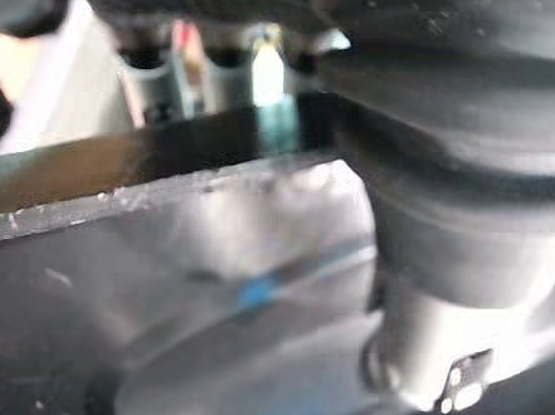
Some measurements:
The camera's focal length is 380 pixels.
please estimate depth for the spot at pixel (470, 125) Looks like 53 mm.
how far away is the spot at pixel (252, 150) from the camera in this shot I'd say 75 mm.
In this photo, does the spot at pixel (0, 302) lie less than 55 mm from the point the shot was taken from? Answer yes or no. no
